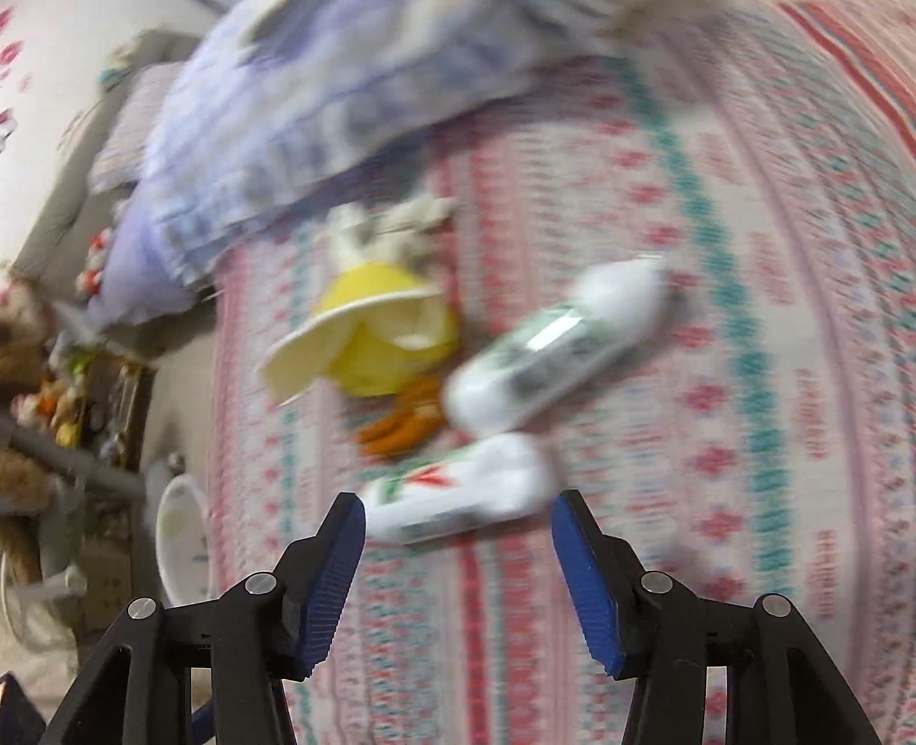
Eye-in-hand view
[request] Is the orange wrapper narrow enough for a 1 centimetre grip? Answer in JSON.
[reply] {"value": false}
[request] Tell me the move, in the camera's own directions (left/right, up/down, forward/back), that brings the crushed yellow paper cup near 372,338 to where the orange wrapper near 401,430 is. (in cm) Use signs: + is right and up and forward. Answer in JSON.
[reply] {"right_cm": 1, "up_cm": -5, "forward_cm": 3}
